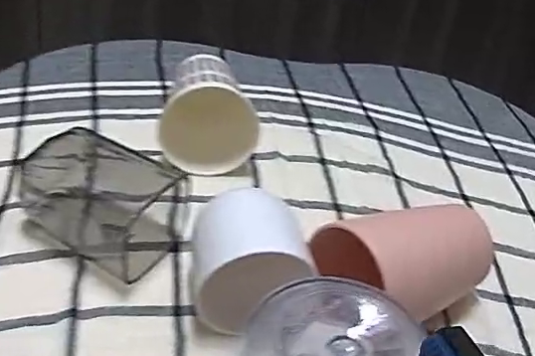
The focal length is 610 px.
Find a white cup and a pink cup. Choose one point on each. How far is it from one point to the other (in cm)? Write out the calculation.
White cup: at (251, 250), depth ≈ 31.2 cm
Pink cup: at (428, 259), depth ≈ 32.2 cm
Gap in the image plane ≈ 10.1 cm
Depth gap = 32.2 − 31.2 = 1.0 cm
Distance = √(gap in the image plane² + depth gap²) = √(10.1² + 1.0²) = 10.1 cm
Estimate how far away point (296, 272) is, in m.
0.321
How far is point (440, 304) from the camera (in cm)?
33.3
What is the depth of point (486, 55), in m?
1.083
